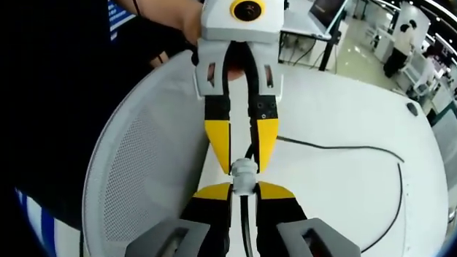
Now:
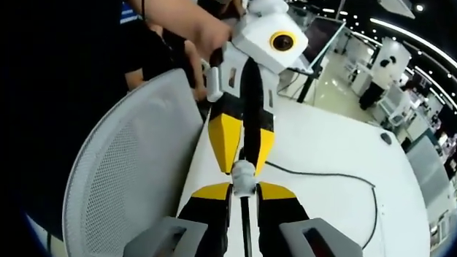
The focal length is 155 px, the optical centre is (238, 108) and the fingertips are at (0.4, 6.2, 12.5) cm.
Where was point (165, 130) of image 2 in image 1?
[180, 113]
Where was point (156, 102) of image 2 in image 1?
[167, 87]
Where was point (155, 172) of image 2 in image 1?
[176, 155]
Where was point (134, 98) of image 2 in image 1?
[143, 88]
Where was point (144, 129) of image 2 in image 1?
[158, 115]
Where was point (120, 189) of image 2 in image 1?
[139, 177]
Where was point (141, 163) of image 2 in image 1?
[159, 149]
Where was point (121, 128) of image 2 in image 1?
[133, 118]
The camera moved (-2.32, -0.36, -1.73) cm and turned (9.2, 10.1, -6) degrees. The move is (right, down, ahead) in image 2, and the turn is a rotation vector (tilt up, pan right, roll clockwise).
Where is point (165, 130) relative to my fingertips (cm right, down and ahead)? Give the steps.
Same point in image 1: (180, 113)
Lens distortion: too large to triangulate
Depth by eye ≈ 29.2 cm
Right of the camera ≈ -15.1 cm
Down from the camera ≈ 4.5 cm
Offset = (right, down, depth) − fingertips = (-15.1, 4.5, 29.2) − (0.4, 6.2, 12.5) = (-15.5, -1.7, 16.7) cm
Between the fingers? no
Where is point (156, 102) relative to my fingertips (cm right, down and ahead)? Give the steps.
Same point in image 1: (167, 87)
Lens distortion: too large to triangulate
Depth by eye ≈ 27.4 cm
Right of the camera ≈ -16.1 cm
Down from the camera ≈ -1.2 cm
Offset = (right, down, depth) − fingertips = (-16.1, -1.2, 27.4) − (0.4, 6.2, 12.5) = (-16.5, -7.4, 14.9) cm
Between the fingers? no
